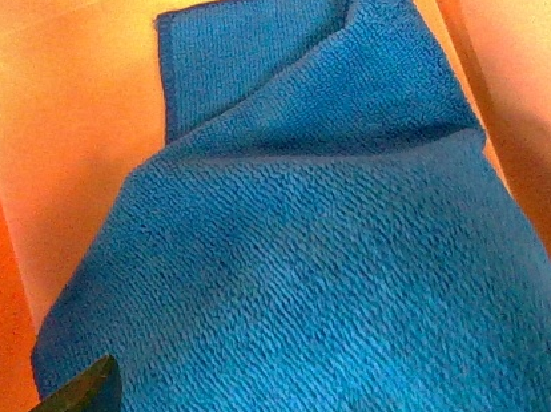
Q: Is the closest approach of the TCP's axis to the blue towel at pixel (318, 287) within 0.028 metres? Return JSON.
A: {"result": true}
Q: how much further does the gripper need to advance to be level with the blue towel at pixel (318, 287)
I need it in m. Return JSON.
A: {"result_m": 0.054}
